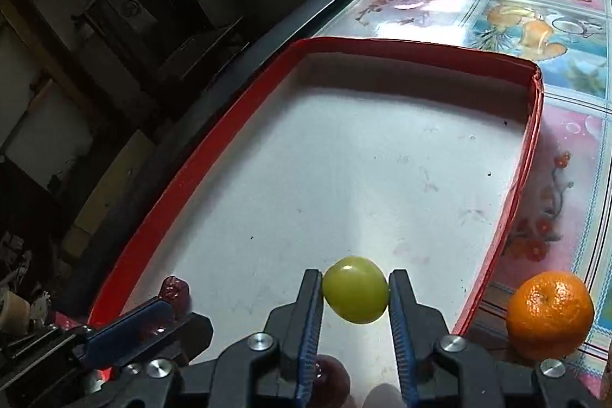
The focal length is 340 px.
**need width of the green grape at pixel (x=355, y=284)
Round it.**
2 cm

**What depth would a depth sensor at the camera report for the orange at pixel (x=551, y=313)? Round it.**
10 cm

